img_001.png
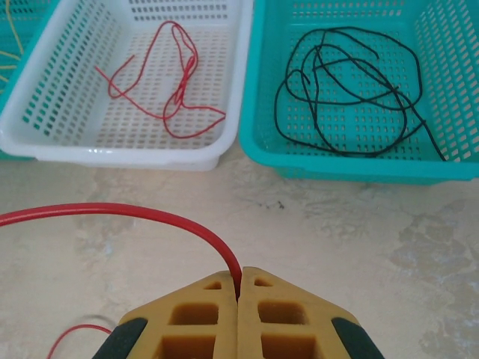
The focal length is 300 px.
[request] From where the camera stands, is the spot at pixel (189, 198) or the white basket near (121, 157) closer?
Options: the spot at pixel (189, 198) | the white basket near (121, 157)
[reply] the white basket near (121, 157)
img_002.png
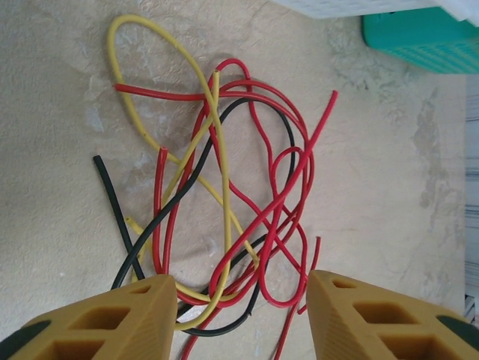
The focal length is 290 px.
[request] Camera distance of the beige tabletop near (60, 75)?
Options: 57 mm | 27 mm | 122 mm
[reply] 122 mm
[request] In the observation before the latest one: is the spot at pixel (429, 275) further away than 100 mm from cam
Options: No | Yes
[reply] Yes
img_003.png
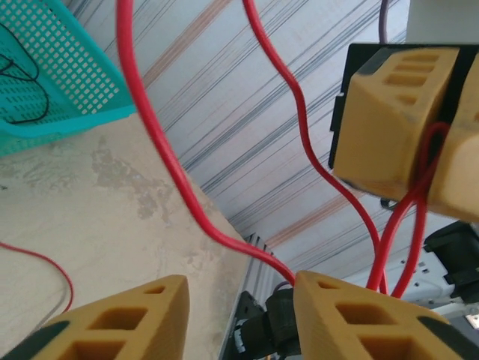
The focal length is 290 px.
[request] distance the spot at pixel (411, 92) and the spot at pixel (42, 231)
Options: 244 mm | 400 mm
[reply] 400 mm
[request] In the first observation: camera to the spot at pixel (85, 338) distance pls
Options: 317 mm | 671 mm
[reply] 317 mm
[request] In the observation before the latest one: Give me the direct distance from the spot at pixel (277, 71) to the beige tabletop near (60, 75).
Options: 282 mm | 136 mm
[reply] 136 mm
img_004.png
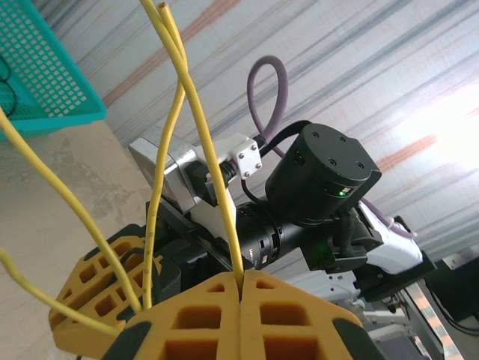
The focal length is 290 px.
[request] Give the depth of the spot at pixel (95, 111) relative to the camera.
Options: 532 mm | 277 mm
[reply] 532 mm
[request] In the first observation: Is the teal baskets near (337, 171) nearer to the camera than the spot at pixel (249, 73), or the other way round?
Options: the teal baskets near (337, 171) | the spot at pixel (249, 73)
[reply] the teal baskets near (337, 171)
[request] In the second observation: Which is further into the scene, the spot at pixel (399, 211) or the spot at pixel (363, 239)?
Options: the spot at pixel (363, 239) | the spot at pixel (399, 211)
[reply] the spot at pixel (399, 211)
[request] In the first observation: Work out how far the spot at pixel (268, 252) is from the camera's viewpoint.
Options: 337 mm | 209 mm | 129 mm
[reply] 337 mm
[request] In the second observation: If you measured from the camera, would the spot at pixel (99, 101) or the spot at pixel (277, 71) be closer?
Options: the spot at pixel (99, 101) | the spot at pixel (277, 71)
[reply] the spot at pixel (99, 101)
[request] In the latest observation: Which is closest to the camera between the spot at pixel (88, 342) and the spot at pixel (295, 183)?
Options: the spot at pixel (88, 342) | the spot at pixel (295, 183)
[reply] the spot at pixel (88, 342)
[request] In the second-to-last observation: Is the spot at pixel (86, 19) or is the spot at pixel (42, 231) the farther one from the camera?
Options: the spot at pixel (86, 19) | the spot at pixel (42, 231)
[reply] the spot at pixel (86, 19)
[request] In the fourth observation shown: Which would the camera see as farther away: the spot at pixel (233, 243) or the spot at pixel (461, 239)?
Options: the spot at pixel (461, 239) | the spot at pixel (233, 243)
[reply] the spot at pixel (461, 239)
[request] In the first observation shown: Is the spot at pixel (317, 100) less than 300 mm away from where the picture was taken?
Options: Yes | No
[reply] No
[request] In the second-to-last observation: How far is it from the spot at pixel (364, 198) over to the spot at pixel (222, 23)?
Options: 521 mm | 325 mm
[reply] 521 mm
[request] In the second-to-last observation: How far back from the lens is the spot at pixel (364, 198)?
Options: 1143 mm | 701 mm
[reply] 701 mm
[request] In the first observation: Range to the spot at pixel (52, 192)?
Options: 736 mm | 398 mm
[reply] 398 mm
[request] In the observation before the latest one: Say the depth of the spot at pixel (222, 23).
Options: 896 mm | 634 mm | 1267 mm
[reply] 634 mm
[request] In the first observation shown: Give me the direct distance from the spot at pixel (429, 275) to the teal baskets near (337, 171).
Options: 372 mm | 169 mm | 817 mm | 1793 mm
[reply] 169 mm
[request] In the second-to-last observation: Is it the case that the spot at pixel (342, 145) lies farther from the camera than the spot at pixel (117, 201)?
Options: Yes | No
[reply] No
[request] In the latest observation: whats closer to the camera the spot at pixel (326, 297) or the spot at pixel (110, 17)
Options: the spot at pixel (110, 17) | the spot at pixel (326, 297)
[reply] the spot at pixel (326, 297)
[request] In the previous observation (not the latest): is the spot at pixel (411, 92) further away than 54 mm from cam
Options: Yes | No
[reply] Yes
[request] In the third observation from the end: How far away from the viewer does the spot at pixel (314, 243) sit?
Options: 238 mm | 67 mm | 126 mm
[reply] 238 mm
